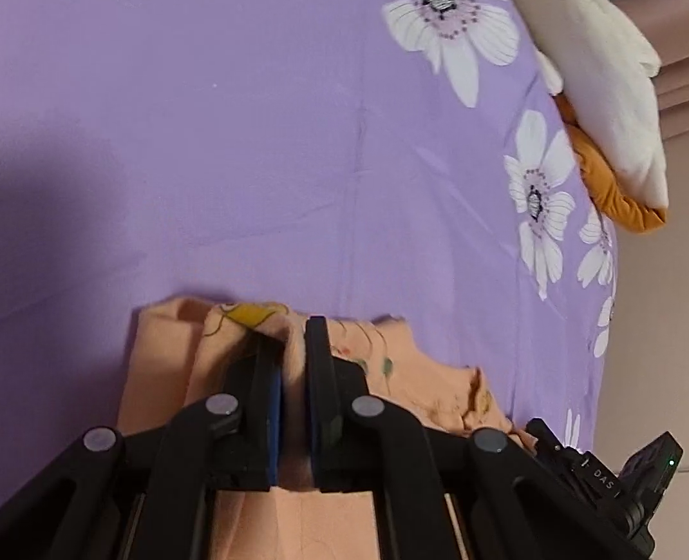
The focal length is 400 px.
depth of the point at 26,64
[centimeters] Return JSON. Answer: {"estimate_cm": 8.2}
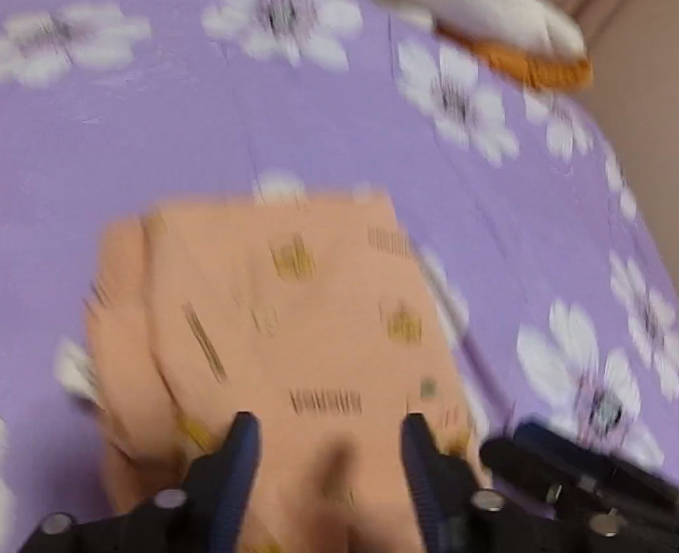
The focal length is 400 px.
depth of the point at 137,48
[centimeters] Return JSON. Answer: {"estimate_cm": 35.1}
